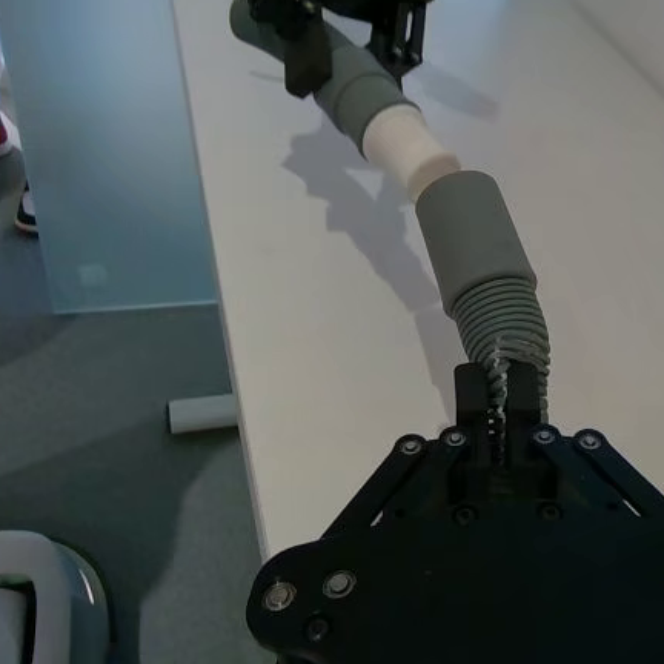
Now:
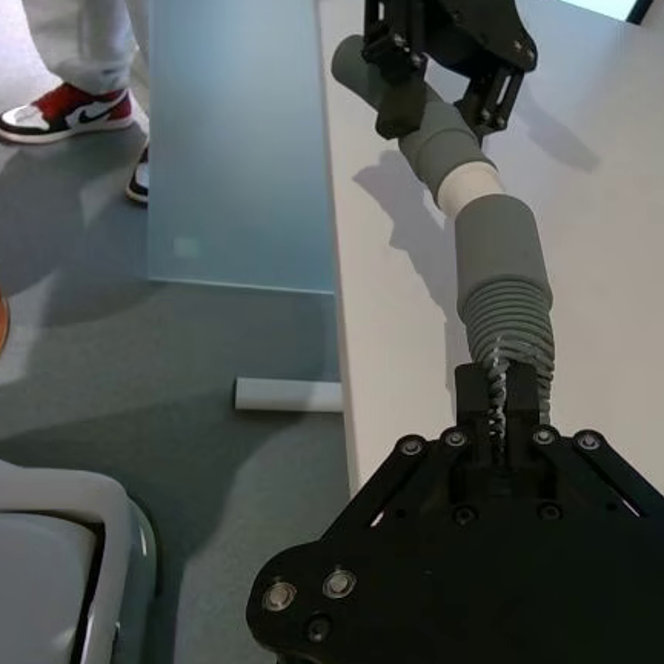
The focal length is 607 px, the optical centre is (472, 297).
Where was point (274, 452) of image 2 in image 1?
[220, 472]
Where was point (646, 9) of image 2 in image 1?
out of view
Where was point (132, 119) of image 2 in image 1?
[10, 145]
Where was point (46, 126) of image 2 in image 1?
out of view
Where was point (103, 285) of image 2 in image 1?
[4, 327]
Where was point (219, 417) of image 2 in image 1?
[154, 446]
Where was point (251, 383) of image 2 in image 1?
[184, 405]
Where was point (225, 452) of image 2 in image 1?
[167, 481]
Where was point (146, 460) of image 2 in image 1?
[82, 504]
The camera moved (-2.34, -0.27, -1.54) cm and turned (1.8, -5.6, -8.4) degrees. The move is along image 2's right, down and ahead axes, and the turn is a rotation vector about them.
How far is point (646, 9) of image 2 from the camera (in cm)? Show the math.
Same point in image 1: out of view, so can't triangulate
Estimated depth ~ 102.3 cm
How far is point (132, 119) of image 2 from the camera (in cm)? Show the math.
Same point in image 1: (10, 145)
Lens distortion: small
Without the rotation = (10, 145) rotated by (-1.8, 5.6, 8.4) degrees = (124, 117)
Parallax in x = 124 - 132 = -8 px, too small to triangulate
Estimated depth ~ 192.3 cm
